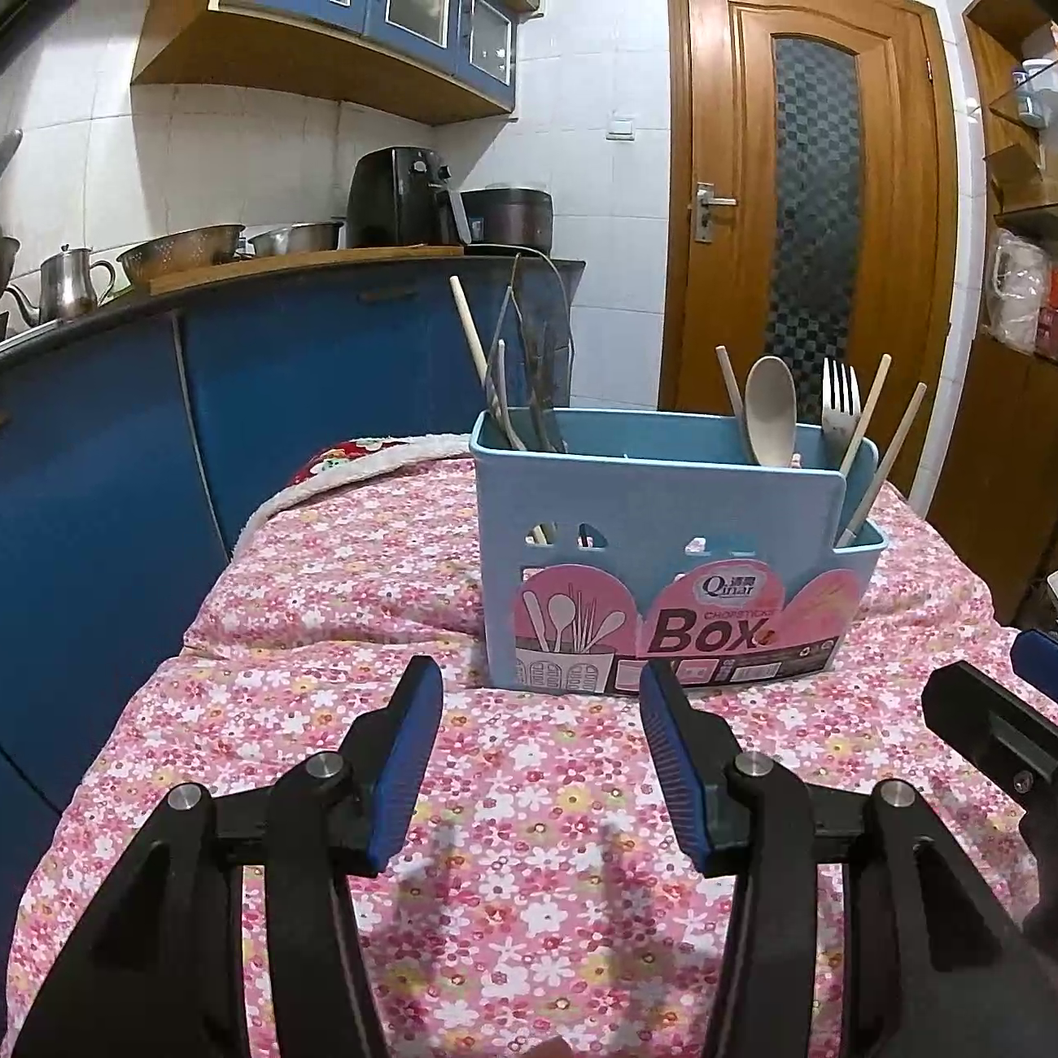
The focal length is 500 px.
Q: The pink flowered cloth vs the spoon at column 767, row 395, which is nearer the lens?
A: the pink flowered cloth
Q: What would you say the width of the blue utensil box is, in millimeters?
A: 128 millimetres
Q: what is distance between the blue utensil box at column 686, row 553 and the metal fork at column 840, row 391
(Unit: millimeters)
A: 138 millimetres
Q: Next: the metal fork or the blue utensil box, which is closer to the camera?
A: the blue utensil box
